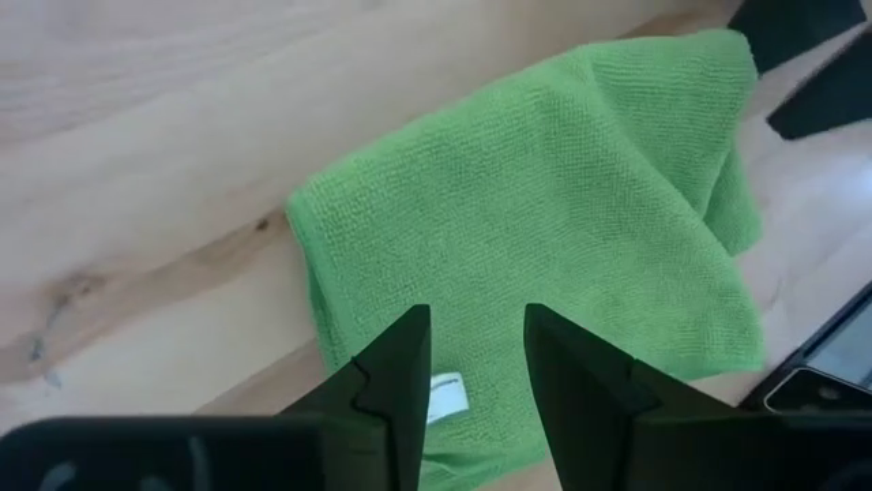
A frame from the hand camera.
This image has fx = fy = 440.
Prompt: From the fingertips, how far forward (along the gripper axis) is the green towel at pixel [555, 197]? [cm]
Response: 7.2 cm

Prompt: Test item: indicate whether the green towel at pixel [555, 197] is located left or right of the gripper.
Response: right

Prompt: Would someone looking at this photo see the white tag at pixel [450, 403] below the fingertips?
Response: yes

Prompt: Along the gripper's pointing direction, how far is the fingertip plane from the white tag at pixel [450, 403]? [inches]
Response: 1.6 in

